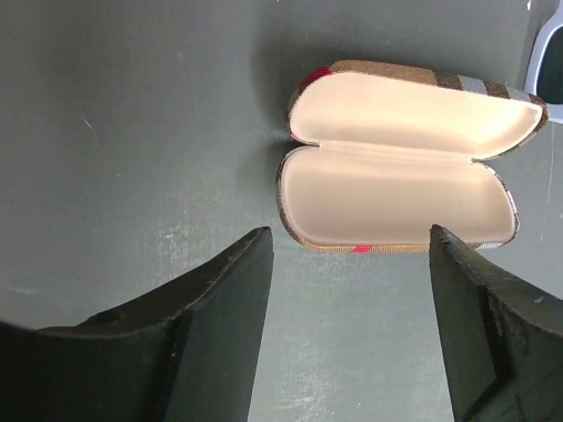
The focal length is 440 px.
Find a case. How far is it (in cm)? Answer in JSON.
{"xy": [399, 138], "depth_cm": 26.7}
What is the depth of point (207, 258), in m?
0.25
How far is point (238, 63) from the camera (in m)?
0.22
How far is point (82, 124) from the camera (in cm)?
20.5
